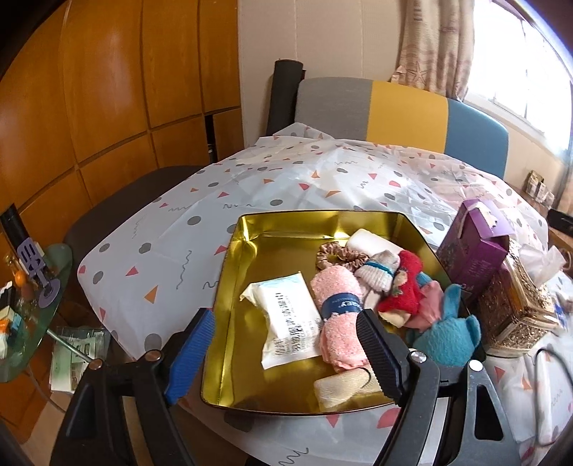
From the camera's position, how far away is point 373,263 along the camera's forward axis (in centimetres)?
24.7

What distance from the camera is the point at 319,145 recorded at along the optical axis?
77.4cm

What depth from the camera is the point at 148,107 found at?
68.5 cm

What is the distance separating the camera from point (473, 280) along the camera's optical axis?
0.21 metres

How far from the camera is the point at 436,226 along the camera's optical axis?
0.40 m

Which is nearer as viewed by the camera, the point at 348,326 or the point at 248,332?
the point at 348,326

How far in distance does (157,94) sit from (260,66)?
0.73 meters

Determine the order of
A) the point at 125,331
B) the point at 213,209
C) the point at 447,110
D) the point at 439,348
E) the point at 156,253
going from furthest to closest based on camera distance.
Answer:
the point at 447,110 → the point at 213,209 → the point at 156,253 → the point at 125,331 → the point at 439,348

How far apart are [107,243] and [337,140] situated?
37.03 inches

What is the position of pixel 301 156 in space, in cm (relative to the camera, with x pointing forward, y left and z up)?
(63.8, -5.2, 28.9)

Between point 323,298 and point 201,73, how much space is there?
1294 millimetres

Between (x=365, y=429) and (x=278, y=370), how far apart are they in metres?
0.11

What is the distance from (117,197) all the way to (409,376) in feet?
2.81

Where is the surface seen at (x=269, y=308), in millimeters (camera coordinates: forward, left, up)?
(216, 16, -58)

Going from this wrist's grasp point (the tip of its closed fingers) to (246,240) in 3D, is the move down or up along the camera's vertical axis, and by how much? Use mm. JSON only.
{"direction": "up", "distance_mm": 51}

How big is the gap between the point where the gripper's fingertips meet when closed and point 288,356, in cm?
9.6

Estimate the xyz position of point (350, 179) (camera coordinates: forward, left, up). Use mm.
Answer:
(503, -162, 173)

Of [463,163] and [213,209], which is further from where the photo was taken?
[463,163]

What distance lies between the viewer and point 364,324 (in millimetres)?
99

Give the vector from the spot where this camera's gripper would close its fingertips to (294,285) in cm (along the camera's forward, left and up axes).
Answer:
(11.9, -1.1, -0.6)

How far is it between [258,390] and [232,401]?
0.095 feet

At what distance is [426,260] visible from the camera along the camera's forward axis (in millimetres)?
269

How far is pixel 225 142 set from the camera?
1.25 m

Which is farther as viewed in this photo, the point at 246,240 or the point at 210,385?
the point at 246,240

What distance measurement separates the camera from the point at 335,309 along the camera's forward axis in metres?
0.21

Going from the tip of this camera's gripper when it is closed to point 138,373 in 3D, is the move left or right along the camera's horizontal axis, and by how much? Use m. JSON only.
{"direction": "left", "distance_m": 0.052}

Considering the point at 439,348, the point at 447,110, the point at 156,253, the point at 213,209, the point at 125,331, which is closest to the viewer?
the point at 439,348
